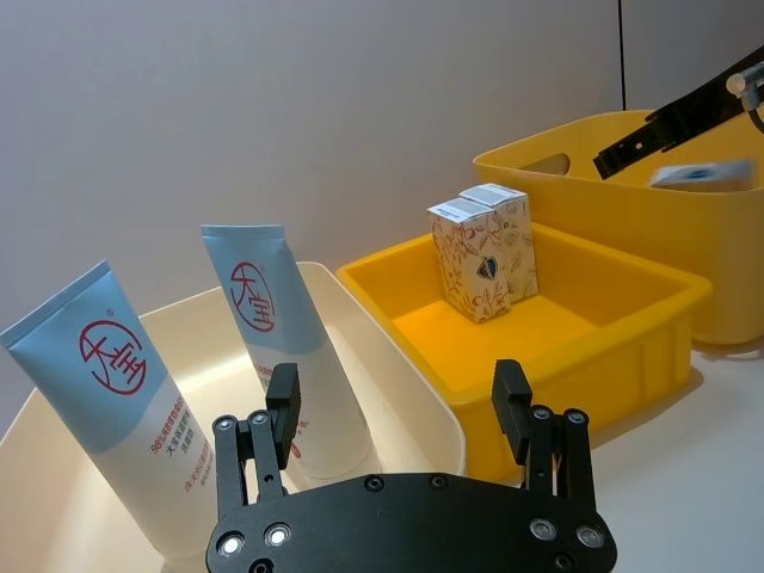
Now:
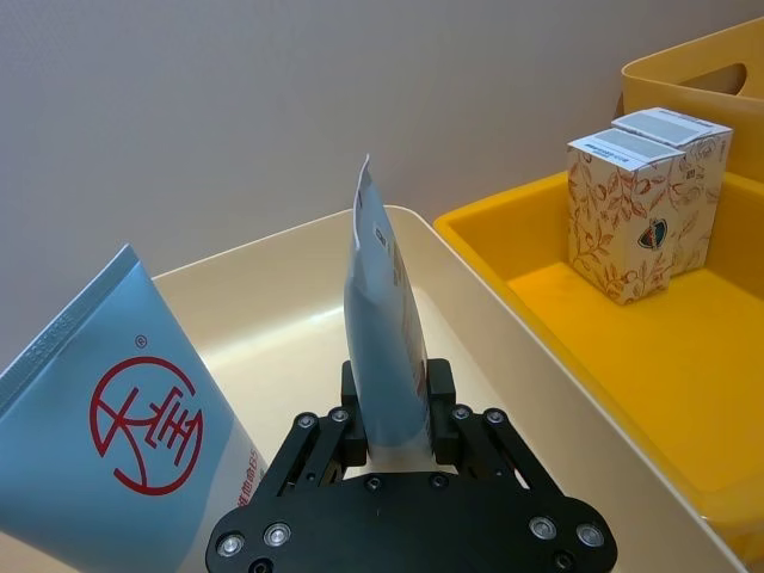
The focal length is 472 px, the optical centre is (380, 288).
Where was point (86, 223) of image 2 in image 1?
[66, 283]
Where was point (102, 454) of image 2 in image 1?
[85, 361]
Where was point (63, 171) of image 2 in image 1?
[52, 243]
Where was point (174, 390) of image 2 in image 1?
[129, 344]
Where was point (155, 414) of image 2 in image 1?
[116, 353]
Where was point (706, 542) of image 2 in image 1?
[443, 410]
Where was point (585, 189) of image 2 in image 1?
[441, 240]
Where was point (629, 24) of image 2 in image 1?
[474, 129]
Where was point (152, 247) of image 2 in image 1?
hidden
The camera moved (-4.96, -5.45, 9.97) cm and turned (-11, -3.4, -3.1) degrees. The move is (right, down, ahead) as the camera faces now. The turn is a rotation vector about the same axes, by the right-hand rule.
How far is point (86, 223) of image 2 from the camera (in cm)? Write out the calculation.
In image 1: (66, 283)
Lens distortion: small
Corrected for the turn = (66, 283) rotated by (11, 3.4, 3.1) degrees = (101, 177)
Parallax in y = 177 − 223 = -46 px
Pixels from centre = 177 − 288 = -111 px
Depth = (focal length × move down − pixels from centre × move ahead) ÷ parallax = (472 × (-5.45) − (-111) × 9.97) ÷ (-46) = (-2572.4 − (-1106.67)) ÷ (-46) = -1465.73 ÷ (-46) = 31.9 cm
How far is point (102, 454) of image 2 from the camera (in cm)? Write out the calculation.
In image 1: (85, 361)
Lens distortion: small
Corrected for the turn = (85, 361) rotated by (11, 3.4, 3.1) degrees = (124, 254)
Parallax in y = 254 − 454 = -200 px
Pixels from centre = 254 − 288 = -34 px
Depth = (focal length × move down − pixels from centre × move ahead) ÷ parallax = (472 × (-5.45) − (-34) × 9.97) ÷ (-200) = (-2572.4 − (-338.98)) ÷ (-200) = -2233.42 ÷ (-200) = 11.2 cm
